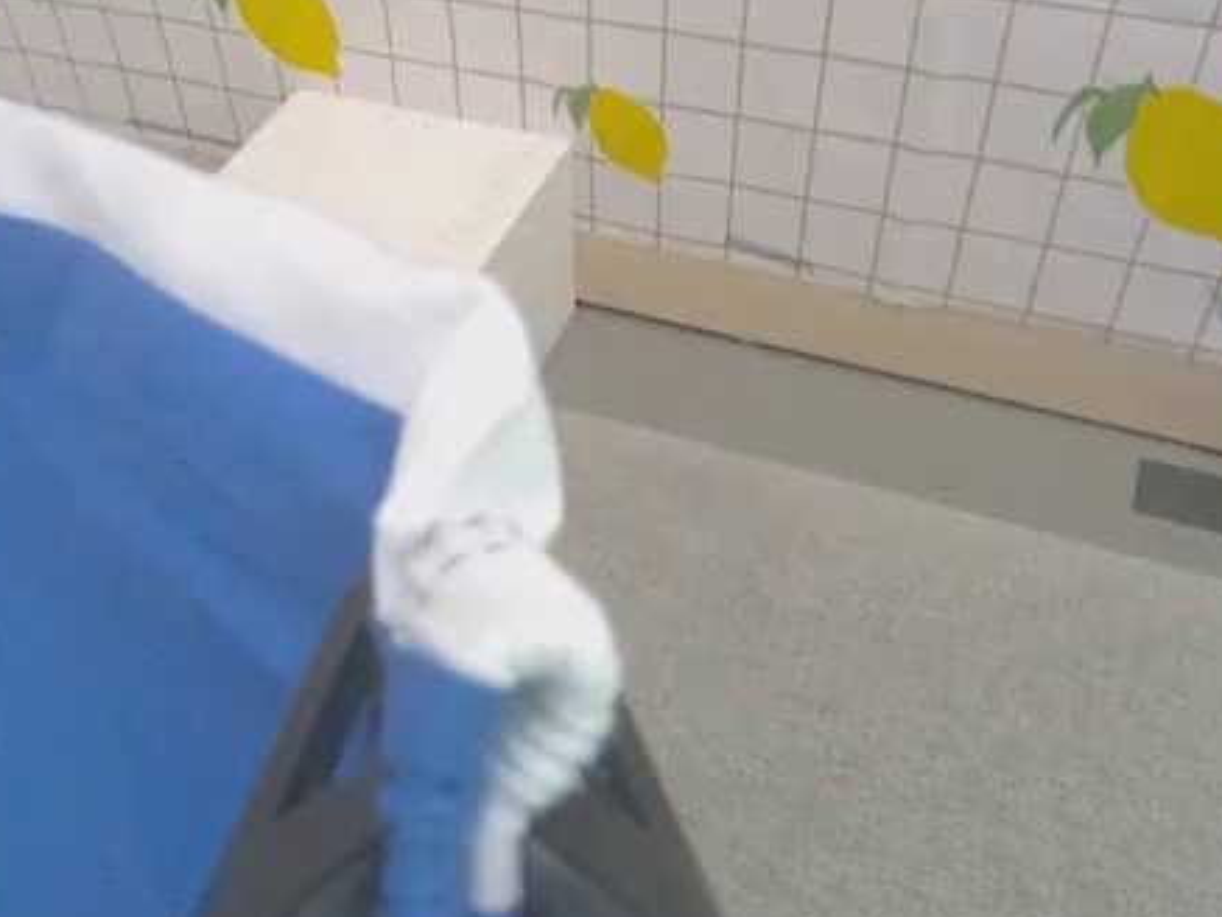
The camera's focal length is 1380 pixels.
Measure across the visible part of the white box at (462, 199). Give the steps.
Real span ≈ 24.0 cm
Edge pixels: (290, 98), (572, 264)
Span in pixels = √((572 − 290)² + (264 − 98)²) = 327 px
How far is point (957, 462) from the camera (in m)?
0.885
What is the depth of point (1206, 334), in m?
0.816
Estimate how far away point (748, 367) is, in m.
0.983
